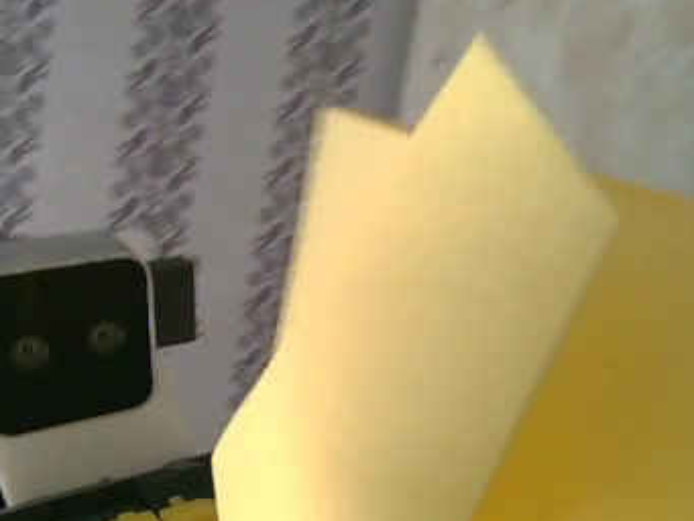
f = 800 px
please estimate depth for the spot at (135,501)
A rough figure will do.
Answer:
~19 centimetres
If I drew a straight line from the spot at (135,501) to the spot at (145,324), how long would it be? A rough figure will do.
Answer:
~4 centimetres
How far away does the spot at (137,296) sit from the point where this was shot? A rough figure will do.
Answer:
~18 centimetres
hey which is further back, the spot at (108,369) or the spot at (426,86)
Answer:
The spot at (426,86)
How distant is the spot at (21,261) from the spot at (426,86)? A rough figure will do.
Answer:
~53 centimetres
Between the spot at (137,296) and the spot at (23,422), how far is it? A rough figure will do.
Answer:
~4 centimetres
